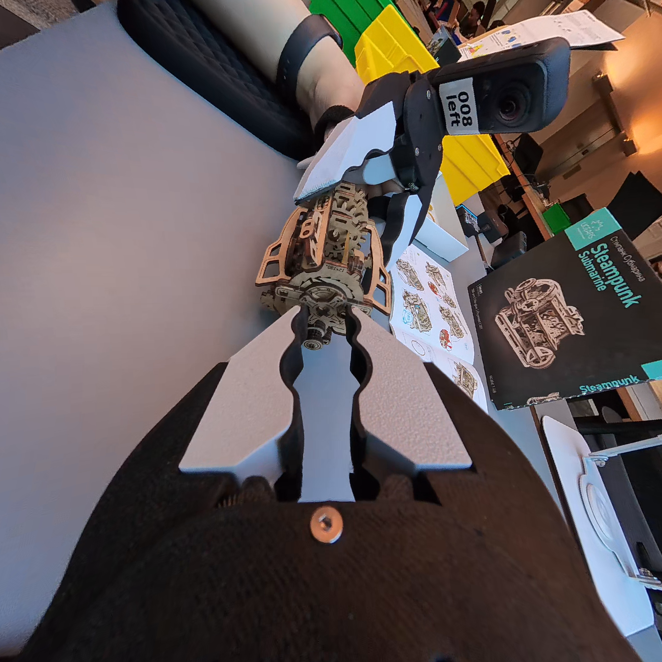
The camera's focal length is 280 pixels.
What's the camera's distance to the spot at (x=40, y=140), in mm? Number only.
147
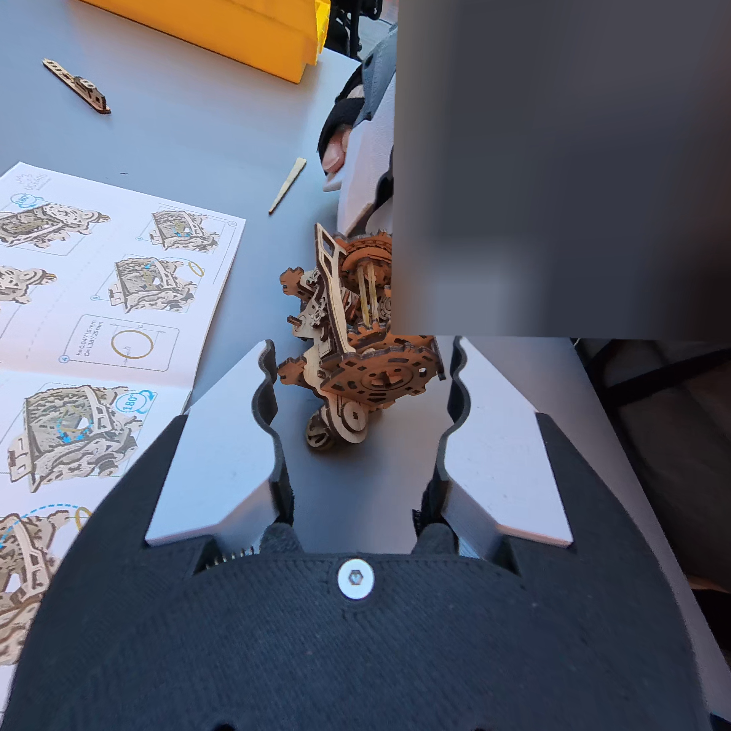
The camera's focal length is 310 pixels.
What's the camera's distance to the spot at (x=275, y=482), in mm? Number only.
71
